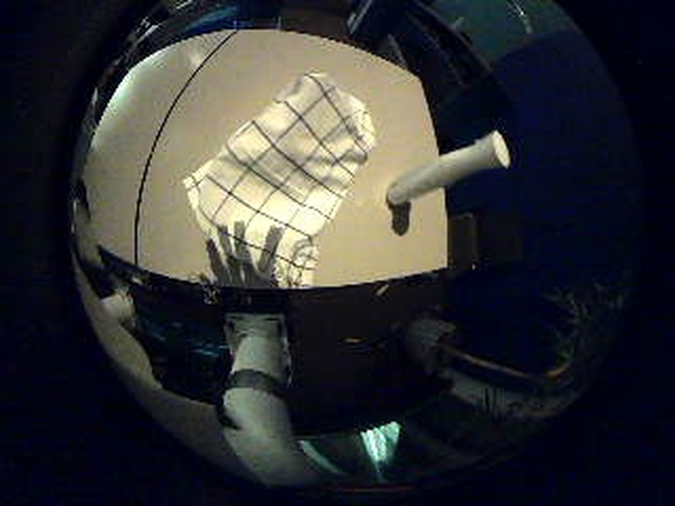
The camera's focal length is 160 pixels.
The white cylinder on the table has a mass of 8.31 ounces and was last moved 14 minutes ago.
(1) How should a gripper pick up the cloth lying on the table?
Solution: Pinch a raised fold or an edge of the cloth and lift it slowly.
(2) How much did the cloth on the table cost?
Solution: I can't tell the cloth's price from the photo.
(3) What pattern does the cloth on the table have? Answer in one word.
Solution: Checkered
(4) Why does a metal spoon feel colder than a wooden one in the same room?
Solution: Metal conducts heat away from your hand faster than wood does.
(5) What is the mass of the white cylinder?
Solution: 8.31 ounces
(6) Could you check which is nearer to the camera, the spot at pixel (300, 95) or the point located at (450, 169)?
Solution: Looks like the spot at pixel (300, 95).
